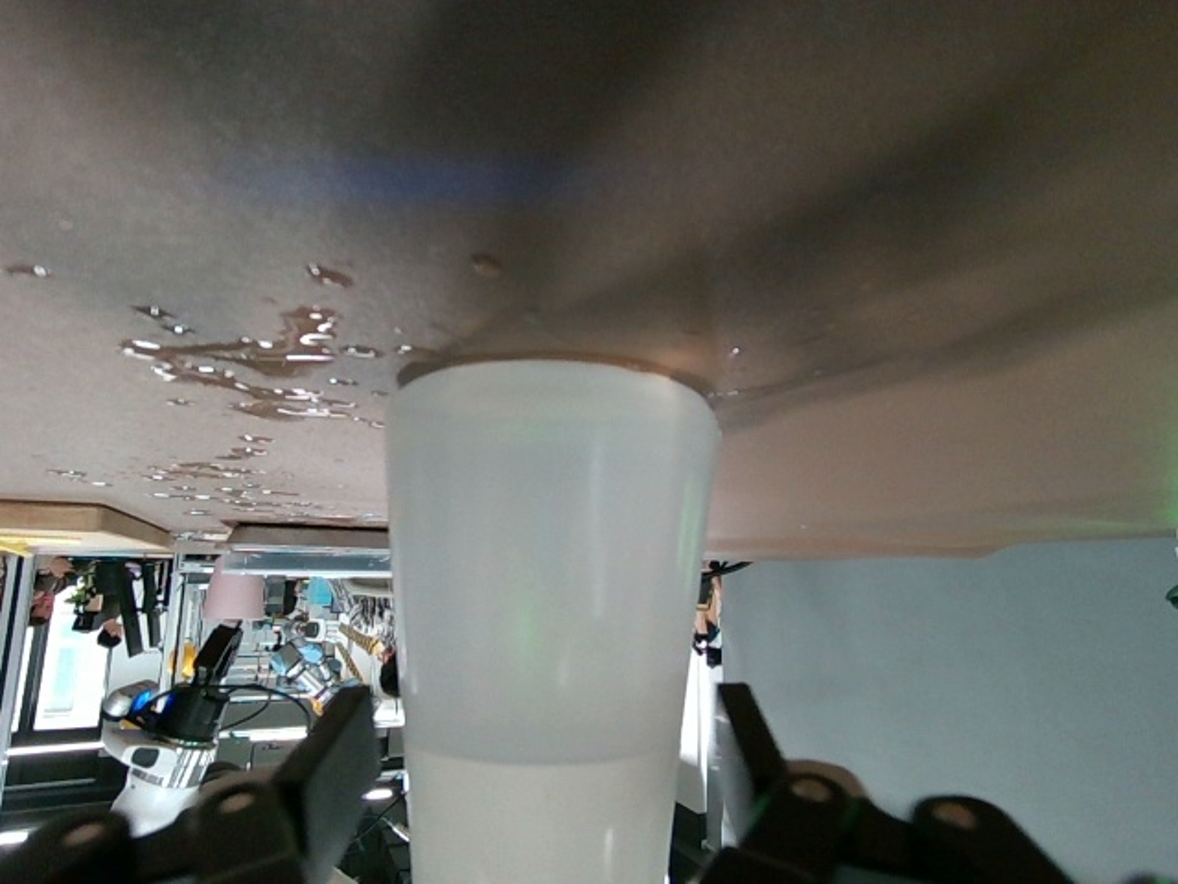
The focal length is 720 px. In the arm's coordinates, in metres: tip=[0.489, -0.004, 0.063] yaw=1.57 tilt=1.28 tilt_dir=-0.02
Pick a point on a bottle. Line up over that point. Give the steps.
Bottle: at (553, 610)
Going straight down, the gripper lands at: (558, 423)
Gap right in the image: about 0.003 m
Gap up in the image: about 0.048 m (measured in the arm's xy plane; from this camera angle, the point appears below the landing spot)
Image right, in the arm's axes = (cos(yaw), sin(yaw)) = (cos(1.57), sin(1.57)) = (0.001, 1.000)
Image up, in the arm's axes = (-sin(yaw), cos(yaw)) = (-1.000, 0.001)
Move = gap right * image right + gap up * image up = 0.003 * (0.001, 1.000) + 0.048 * (-1.000, 0.001) = (-0.048, 0.003) m
Goal = tip + move = (0.489, -0.004) + (-0.048, 0.003) = (0.441, -0.001) m
Distance to move = sqrt((-0.048)^2 + 0.003^2) = 0.048 m
Lined up already (within 0.02 m)? 0.048 >= 0.02, so no
